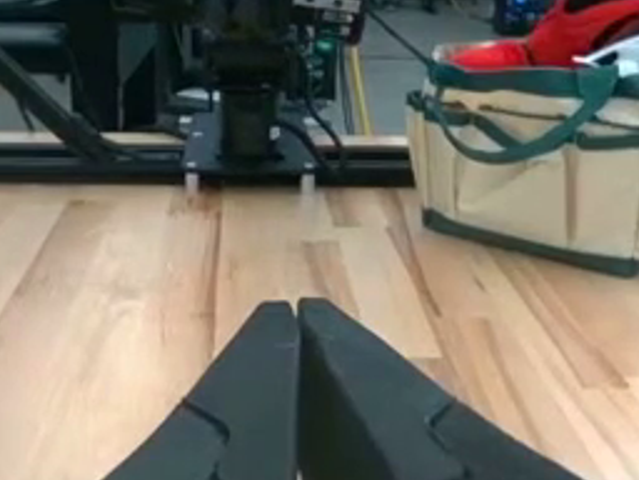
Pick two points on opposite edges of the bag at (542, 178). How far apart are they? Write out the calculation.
Real span ≈ 13.5 cm
Edge pixels: (532, 251), (558, 71)
Span in pixels = √((558 - 532)² + (251 - 71)²) = 182 px
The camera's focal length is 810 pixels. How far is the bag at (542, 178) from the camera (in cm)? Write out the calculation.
Distance from the camera = focal length · real span / span in pixels = 810 · 13.5 / 182 = 60.1 cm
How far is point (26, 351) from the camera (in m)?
0.478
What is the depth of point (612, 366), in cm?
46.0
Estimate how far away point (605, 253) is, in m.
0.574
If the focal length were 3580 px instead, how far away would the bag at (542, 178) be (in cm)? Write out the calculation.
Distance from the camera = focal length · real span / span in pixels = 3580 · 13.5 / 182 = 265.5 cm
